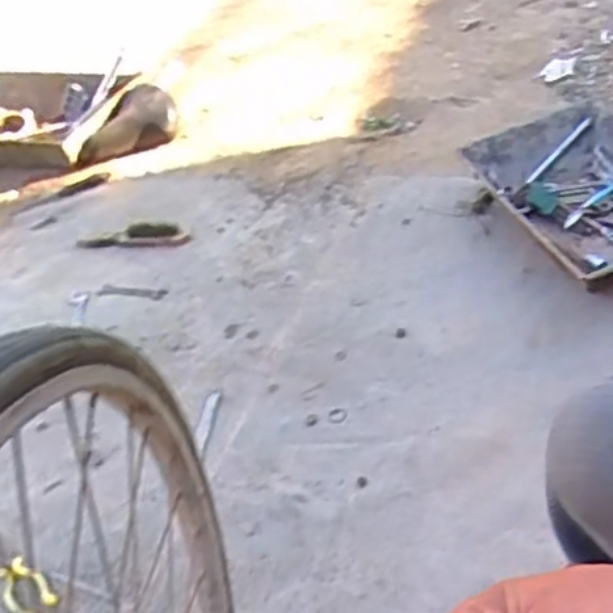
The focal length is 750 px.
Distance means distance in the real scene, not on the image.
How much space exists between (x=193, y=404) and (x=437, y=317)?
43.4cm

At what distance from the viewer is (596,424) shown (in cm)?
46.5

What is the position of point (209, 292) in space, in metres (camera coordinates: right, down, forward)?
(-0.174, -0.022, 1.501)

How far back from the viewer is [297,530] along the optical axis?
3.392ft

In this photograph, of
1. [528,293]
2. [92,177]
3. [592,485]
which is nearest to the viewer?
[592,485]

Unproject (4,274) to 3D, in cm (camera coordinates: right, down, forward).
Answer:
(-60.7, -5.6, 173.0)

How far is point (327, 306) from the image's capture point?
138.1cm

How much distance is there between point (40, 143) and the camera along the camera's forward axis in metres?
1.92

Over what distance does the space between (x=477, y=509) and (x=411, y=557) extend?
10.7 cm

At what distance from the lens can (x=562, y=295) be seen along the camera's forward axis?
3.847 feet

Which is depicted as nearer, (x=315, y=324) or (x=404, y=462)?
(x=404, y=462)

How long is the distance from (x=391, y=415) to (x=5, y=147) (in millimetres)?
1237

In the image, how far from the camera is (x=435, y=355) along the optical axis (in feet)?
3.95

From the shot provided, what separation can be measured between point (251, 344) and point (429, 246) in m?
0.37

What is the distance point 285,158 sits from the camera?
5.853ft

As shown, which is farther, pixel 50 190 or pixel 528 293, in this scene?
pixel 50 190

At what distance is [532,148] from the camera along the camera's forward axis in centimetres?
141.2

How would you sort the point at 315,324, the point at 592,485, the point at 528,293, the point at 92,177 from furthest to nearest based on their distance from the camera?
1. the point at 92,177
2. the point at 315,324
3. the point at 528,293
4. the point at 592,485

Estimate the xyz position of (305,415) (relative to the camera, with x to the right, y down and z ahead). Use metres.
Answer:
(0.002, 0.172, 1.185)

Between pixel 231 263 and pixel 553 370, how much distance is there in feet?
2.30

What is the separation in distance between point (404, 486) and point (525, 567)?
19.7cm

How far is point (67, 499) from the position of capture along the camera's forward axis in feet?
3.81
